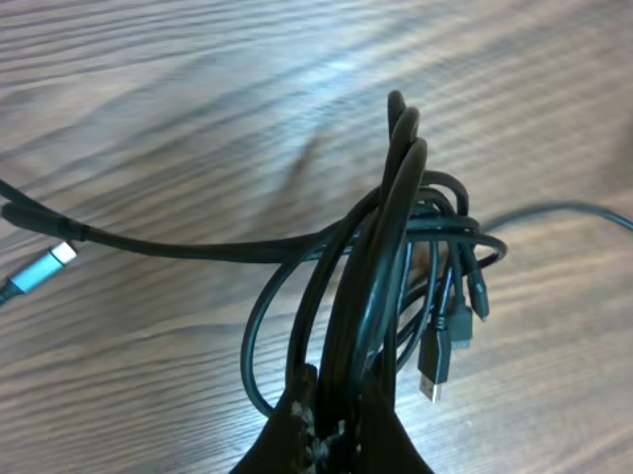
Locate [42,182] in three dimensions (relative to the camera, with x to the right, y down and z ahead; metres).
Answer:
(-0.123, -0.025, 0.200)

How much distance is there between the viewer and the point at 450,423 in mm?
256

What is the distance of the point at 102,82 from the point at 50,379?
145mm

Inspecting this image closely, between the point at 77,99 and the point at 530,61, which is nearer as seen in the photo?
the point at 77,99

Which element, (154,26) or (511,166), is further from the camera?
(511,166)

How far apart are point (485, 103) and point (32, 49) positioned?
0.705ft

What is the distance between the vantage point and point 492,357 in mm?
252

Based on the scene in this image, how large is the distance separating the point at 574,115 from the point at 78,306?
0.918ft

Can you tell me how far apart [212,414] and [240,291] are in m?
0.070

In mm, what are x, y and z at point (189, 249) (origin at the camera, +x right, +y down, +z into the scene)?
(-61, 6, 213)

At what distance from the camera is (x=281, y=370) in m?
0.233

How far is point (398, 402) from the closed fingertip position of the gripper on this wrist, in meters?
0.171

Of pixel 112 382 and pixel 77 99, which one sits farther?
pixel 112 382

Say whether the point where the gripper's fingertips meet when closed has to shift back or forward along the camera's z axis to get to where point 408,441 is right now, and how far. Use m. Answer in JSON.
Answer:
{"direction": "back", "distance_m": 0.033}

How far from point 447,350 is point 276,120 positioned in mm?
139

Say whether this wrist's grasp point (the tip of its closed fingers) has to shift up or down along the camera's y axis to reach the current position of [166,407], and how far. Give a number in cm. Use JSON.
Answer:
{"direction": "down", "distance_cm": 5.5}

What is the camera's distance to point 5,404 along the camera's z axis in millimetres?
216

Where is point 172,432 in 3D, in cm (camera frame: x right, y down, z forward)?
(-7.6, 10.4, 23.1)

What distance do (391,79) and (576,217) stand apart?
5.45 inches

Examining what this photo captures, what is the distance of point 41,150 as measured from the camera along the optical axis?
19.8 centimetres

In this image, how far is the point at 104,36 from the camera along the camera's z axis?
0.633ft

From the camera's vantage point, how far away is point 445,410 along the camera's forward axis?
10.00 inches

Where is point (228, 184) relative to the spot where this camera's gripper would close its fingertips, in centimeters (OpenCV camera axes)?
(-4.8, -5.9, 11.7)

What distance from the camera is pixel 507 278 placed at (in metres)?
0.244

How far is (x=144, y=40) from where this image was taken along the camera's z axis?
19.6 centimetres
